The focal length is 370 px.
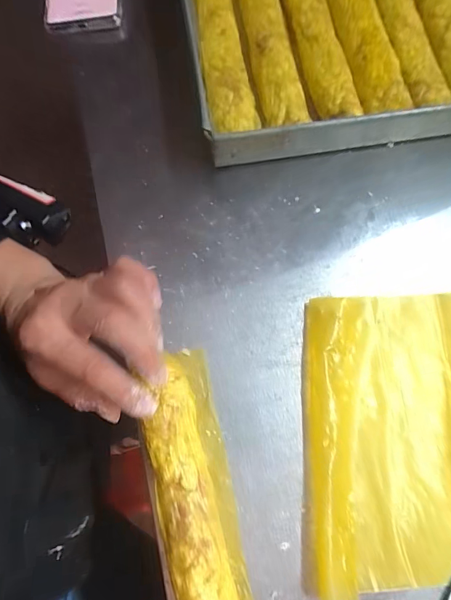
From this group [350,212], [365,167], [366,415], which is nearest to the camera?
[366,415]

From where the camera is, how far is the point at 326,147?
1.088 ft

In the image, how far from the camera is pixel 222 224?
1.062 ft

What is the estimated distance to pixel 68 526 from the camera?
0.976ft

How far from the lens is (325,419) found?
26.1cm

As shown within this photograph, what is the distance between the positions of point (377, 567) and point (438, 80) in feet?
1.28

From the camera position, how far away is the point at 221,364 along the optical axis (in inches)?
11.36

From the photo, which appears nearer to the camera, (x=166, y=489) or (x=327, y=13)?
(x=166, y=489)

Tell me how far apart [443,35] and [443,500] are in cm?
39.0

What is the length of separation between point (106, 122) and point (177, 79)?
89mm

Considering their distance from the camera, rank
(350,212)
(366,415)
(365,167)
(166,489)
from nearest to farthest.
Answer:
(166,489)
(366,415)
(350,212)
(365,167)

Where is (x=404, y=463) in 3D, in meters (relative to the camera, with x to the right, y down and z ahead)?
(0.133, 0.122, 0.261)

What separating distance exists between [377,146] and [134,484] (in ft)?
2.63

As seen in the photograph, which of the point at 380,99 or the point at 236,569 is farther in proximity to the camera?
the point at 380,99

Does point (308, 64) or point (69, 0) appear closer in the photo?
point (308, 64)

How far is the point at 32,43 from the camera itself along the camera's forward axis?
1.154ft

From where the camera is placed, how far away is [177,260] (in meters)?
0.32

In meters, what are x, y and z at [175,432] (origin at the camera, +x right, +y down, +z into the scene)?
(-0.034, 0.093, 0.250)

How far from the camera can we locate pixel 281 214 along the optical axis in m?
0.33

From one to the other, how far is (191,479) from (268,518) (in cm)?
6.8

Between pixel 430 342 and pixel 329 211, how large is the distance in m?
0.14

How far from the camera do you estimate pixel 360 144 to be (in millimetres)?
336

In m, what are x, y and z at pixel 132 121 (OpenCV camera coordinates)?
(-0.091, -0.174, 0.380)
